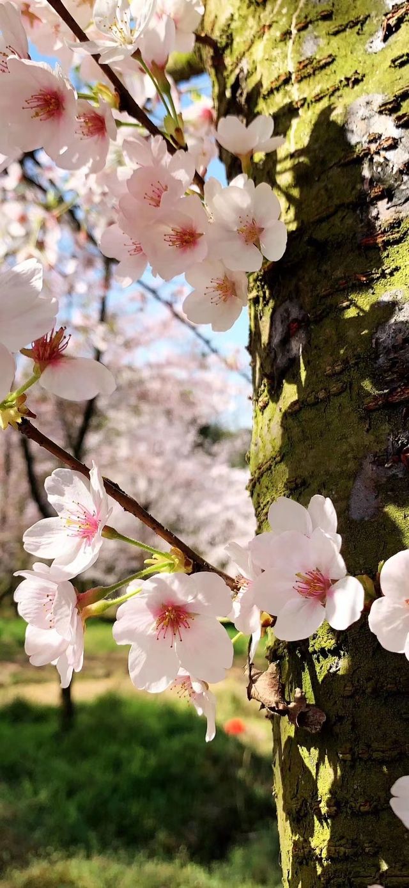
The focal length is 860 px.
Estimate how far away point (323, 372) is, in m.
0.244
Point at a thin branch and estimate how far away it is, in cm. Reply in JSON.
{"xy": [123, 501], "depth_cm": 22.5}
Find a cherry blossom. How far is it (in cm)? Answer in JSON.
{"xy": [176, 629], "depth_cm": 22.0}
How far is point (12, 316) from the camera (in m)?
0.202
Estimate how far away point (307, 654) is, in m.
0.230
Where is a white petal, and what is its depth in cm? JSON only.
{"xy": [78, 379], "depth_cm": 23.9}
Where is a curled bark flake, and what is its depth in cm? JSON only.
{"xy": [278, 702], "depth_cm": 22.8}
